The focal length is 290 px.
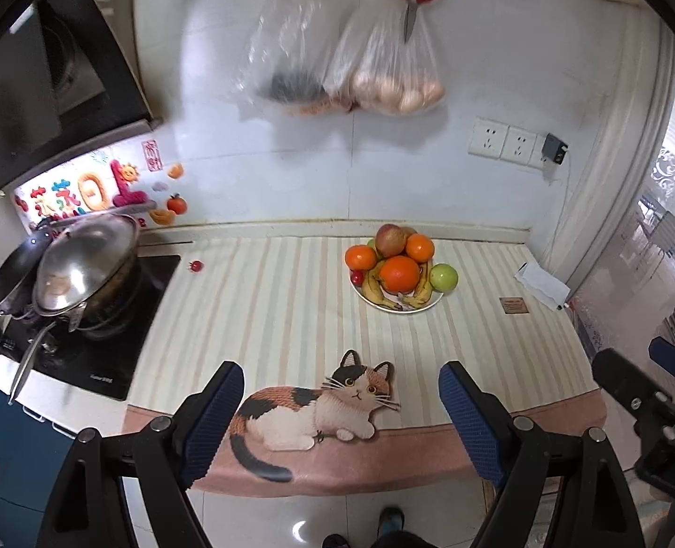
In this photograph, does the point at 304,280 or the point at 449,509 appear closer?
the point at 304,280

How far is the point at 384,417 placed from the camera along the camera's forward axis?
0.412 metres

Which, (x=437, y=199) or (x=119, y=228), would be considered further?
(x=437, y=199)

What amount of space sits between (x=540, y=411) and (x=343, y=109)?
25.72 inches

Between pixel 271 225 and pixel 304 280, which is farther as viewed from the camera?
pixel 271 225

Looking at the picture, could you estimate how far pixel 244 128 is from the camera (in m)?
0.528

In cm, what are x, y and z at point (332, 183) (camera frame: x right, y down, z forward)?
(-1.2, -20.5, 63.8)

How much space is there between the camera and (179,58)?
1.271 feet

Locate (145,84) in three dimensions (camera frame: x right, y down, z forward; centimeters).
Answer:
(-40.4, -40.4, 41.1)

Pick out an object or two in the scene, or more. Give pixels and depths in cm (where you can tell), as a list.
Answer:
- lidded wok [86, 266]
- cooktop [88, 341]
- white plate [431, 304]: 53.6 cm
- small brown card [513, 304]: 57.7 cm
- green apple [443, 277]: 53.5 cm
- cat-shaped mat [318, 408]: 42.2 cm

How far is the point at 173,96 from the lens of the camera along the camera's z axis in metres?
0.448

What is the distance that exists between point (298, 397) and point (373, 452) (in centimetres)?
15.0

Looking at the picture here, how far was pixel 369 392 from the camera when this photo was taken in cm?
44.3

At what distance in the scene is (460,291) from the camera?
0.603 m

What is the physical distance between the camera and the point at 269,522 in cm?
78.6

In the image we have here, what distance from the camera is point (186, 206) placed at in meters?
0.657

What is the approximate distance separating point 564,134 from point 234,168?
0.808 meters

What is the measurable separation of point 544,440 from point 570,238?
2.530 feet
